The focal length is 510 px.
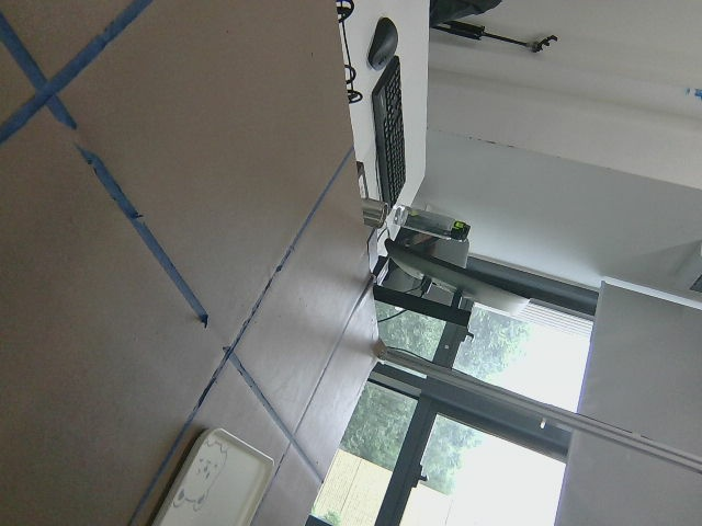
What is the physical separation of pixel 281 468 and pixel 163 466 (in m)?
0.363

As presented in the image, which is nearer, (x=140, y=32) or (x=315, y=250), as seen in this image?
(x=140, y=32)

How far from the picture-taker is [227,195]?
22.17 inches

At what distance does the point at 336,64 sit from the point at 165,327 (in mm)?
442

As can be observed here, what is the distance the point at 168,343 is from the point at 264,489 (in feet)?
1.469

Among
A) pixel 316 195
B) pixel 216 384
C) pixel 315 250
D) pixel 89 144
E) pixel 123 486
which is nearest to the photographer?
pixel 89 144

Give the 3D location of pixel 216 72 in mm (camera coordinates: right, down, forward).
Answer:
(-129, -184, 486)

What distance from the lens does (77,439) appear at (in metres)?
0.467

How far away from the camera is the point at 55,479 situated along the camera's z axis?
17.93 inches

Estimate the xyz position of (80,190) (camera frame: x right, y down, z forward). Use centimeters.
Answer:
(-20.2, -5.7, 38.1)

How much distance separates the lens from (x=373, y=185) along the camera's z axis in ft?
4.038

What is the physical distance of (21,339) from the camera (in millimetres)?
376

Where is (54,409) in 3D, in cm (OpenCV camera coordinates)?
(-25.1, 12.1, 43.0)

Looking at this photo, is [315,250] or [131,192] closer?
[131,192]

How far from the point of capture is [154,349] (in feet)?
1.741

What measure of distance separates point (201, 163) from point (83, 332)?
0.621ft

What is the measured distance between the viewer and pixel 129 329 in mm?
485

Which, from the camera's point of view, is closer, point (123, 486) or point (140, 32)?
point (140, 32)

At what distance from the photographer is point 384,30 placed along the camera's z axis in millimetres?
1042

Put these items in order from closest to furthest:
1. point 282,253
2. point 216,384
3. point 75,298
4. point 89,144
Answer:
point 89,144 → point 75,298 → point 216,384 → point 282,253

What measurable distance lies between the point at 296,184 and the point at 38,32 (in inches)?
16.77

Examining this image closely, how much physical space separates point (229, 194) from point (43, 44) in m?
0.261

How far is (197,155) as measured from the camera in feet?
1.622
